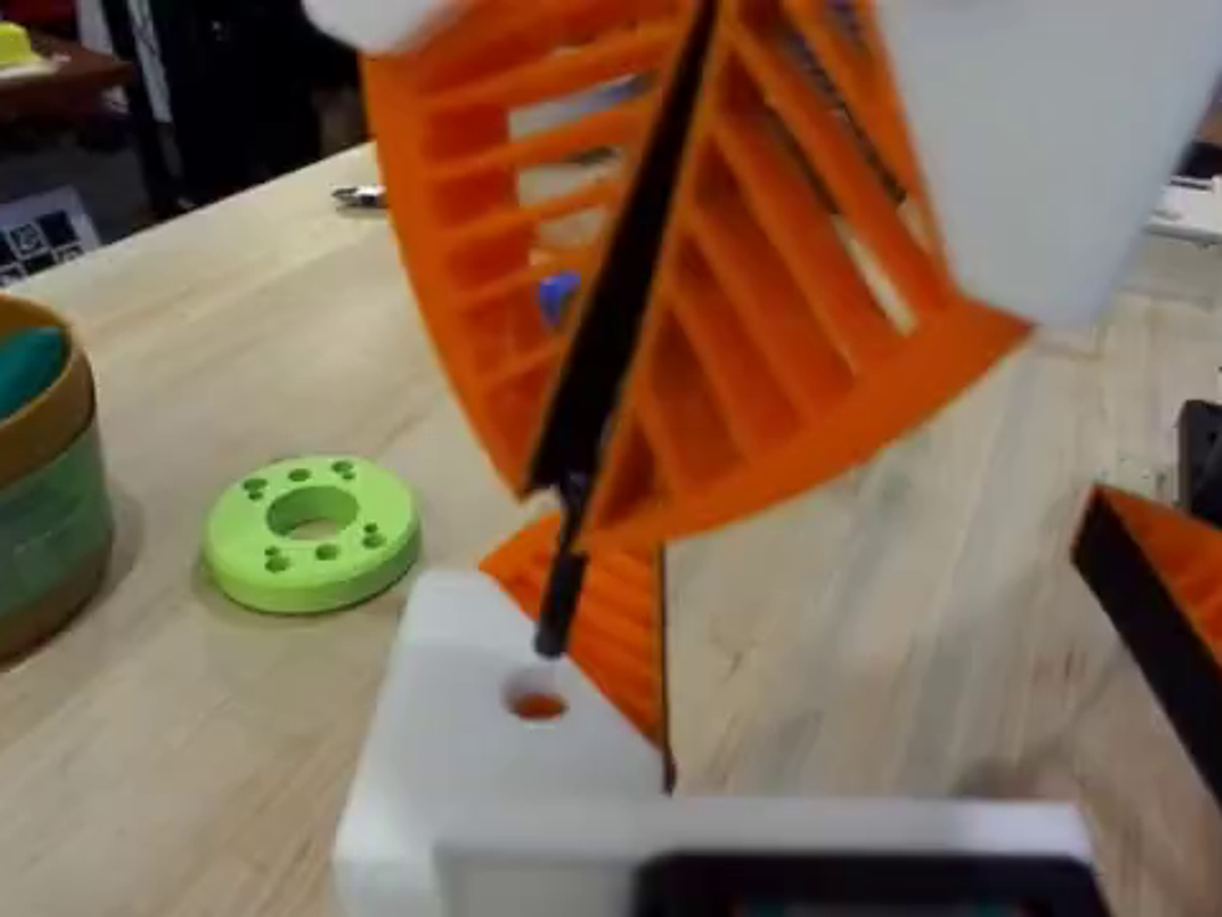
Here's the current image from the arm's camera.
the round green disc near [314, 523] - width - 9 centimetres
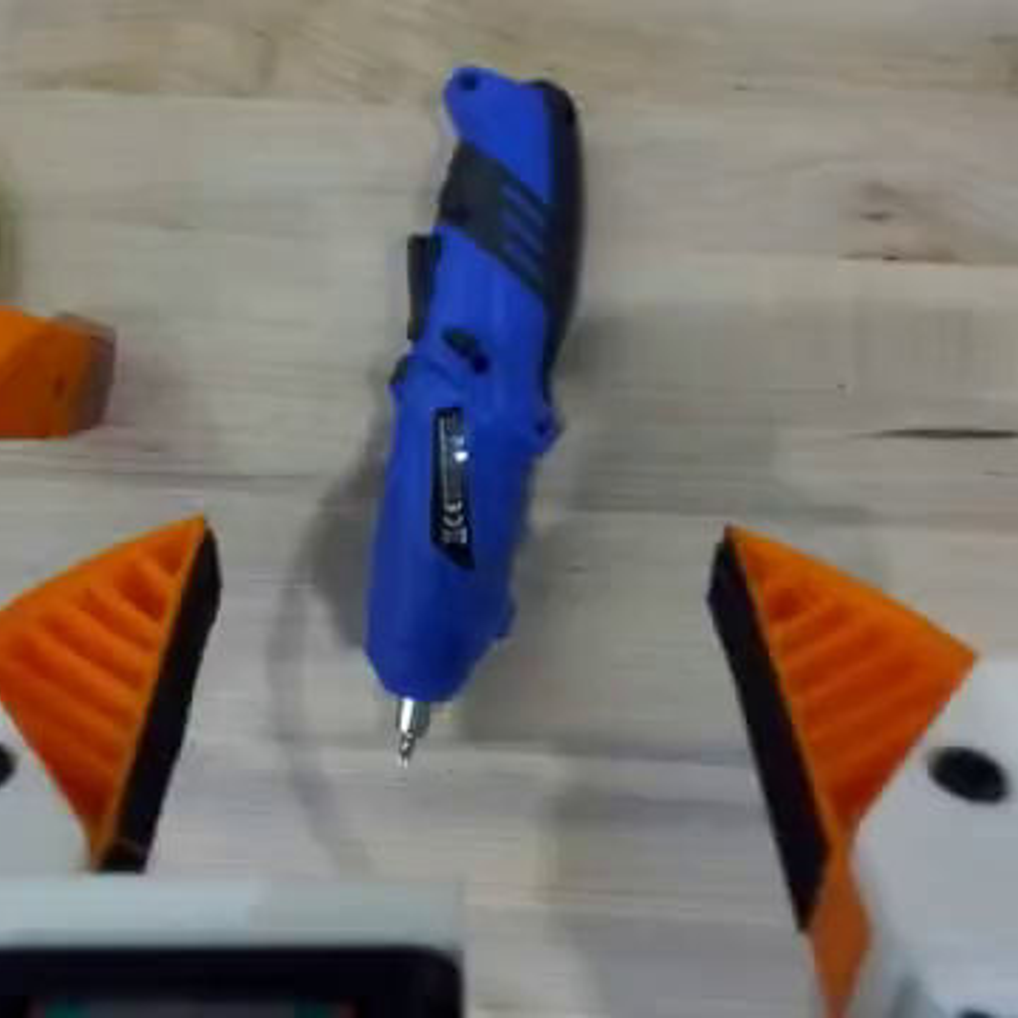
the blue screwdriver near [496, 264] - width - 5 centimetres
